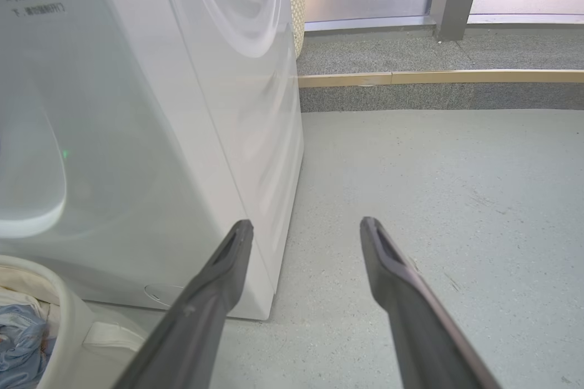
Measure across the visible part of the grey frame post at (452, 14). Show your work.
True size ~ 12.2 cm
Endpoints: (429, 11), (468, 16)
Size in the image = sqrt((468 - 429)**2 + (16 - 11)**2) = 39 px
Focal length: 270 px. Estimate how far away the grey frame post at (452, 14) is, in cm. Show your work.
Distance from the camera = focal length * true size / size in the image = 270 * 12.2 / 39 = 84.5 cm
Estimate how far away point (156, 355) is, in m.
0.055
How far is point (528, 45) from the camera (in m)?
0.808
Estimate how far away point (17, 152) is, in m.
0.220
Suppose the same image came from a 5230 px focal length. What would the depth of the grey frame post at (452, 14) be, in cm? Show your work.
Distance from the camera = focal length * true size / size in the image = 5230 * 12.2 / 39 = 1636.1 cm
